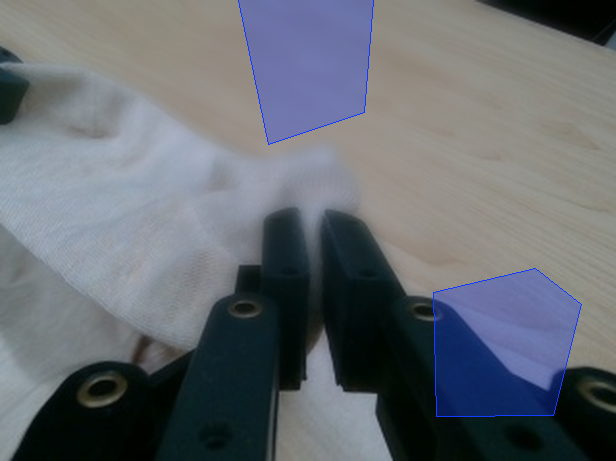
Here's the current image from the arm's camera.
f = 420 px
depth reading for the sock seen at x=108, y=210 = 137 millimetres.
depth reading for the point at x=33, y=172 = 147 millimetres.
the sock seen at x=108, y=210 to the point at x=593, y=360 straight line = 205 millimetres.
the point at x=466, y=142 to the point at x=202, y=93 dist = 177 millimetres.
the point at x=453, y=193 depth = 245 millimetres.
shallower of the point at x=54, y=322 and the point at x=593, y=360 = The point at x=54, y=322.
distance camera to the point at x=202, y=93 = 278 millimetres.
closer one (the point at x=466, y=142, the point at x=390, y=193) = The point at x=390, y=193.
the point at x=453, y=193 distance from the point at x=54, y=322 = 211 millimetres.
